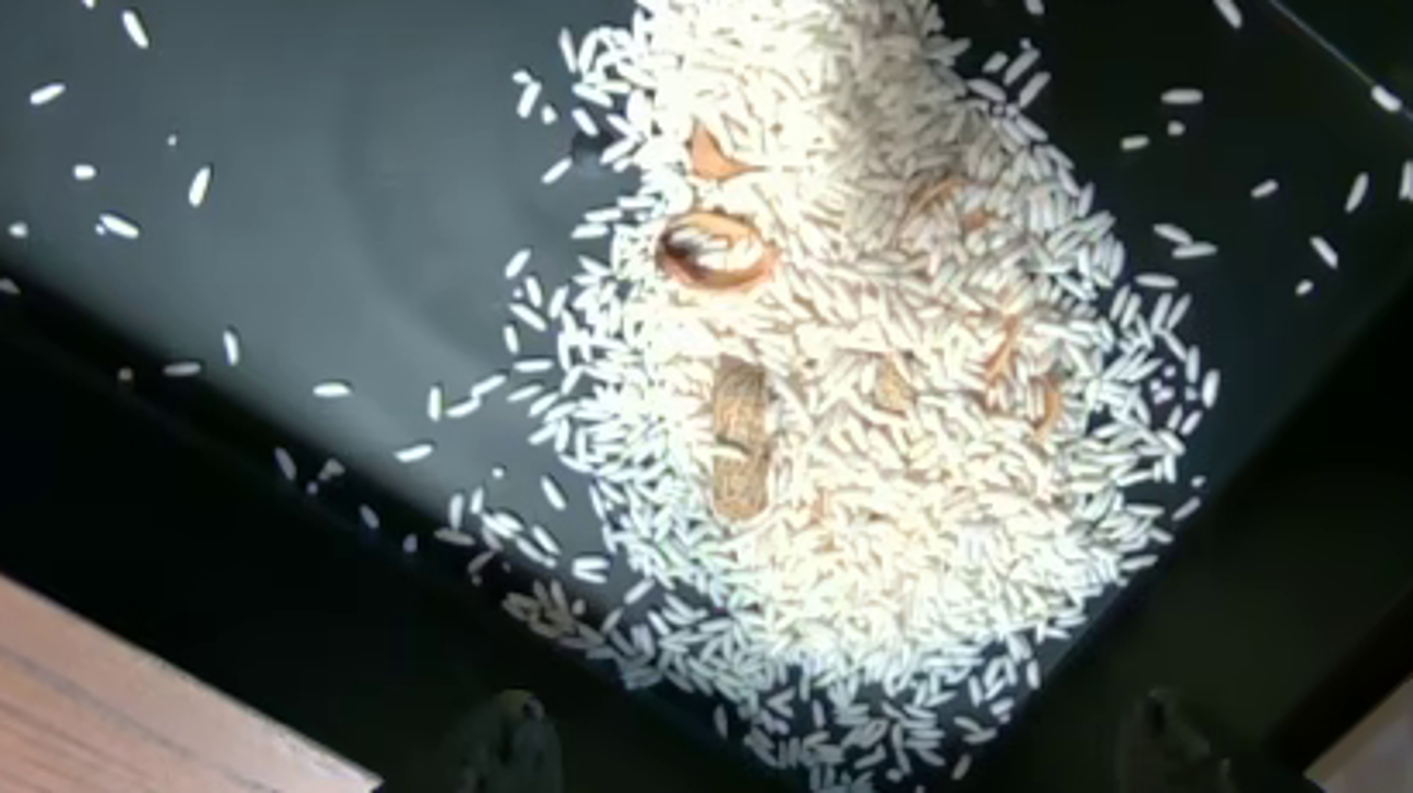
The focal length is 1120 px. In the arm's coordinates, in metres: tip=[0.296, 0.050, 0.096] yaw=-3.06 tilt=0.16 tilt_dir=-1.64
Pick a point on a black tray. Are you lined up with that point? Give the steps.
Black tray: at (1, 143)
Spot straight below the gripper: (814, 379)
Offset right in the image ≈ -0.133 m
Offset up in the image ≈ 0.039 m
Image right, in the arm's axes = (cos(yaw), sin(yaw)) = (cos(-3.06), sin(-3.06)) = (-0.997, -0.082)
Image up, in the arm's axes = (-sin(yaw), cos(yaw)) = (0.082, -0.997)
Move = offset right · image right + offset up · image up = -0.133 · (-0.997, -0.082) + 0.039 · (0.082, -0.997) = (0.136, -0.028) m
Target = tip + move = (0.296, 0.050) + (0.136, -0.028) = (0.432, 0.022) m
Distance to move = √(0.136² + (-0.028)²) = 0.139 m
Lined up (within 0.02 m)? 0.139 ≥ 0.02, so no
